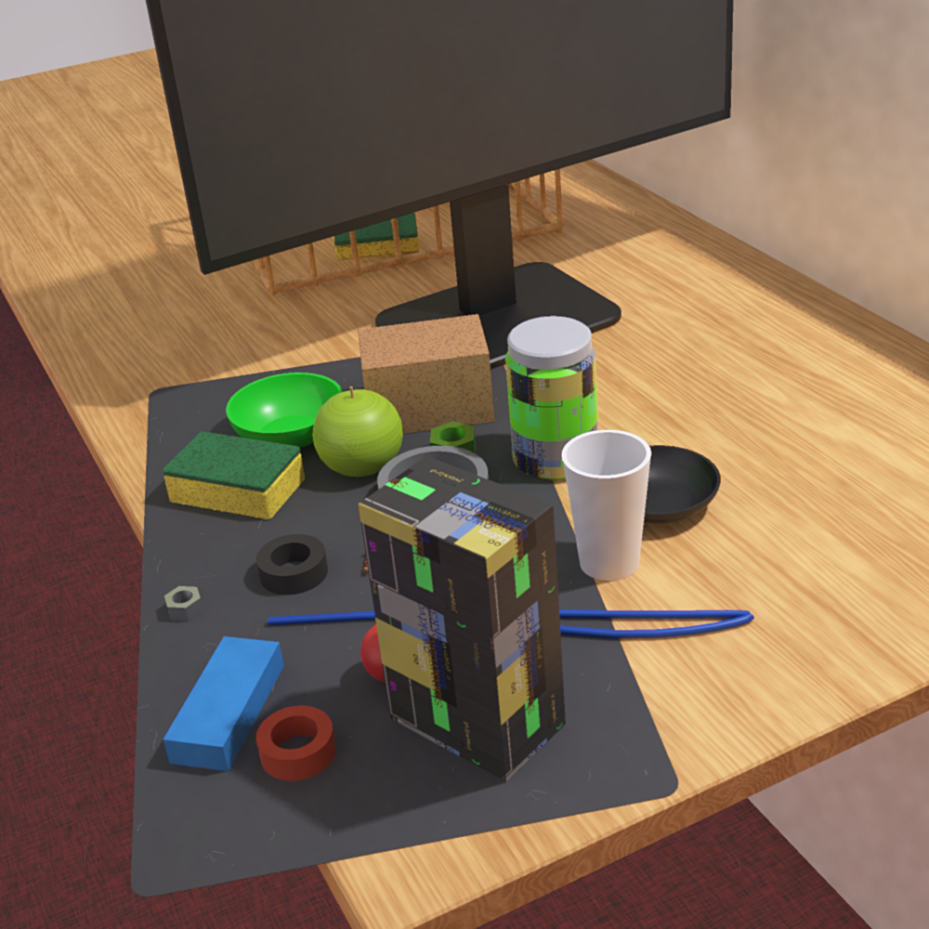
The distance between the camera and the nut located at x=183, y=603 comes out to 1.06 m.
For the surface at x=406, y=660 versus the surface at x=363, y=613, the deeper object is the surface at x=363, y=613.
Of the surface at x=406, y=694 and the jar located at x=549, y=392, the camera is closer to the surface at x=406, y=694.
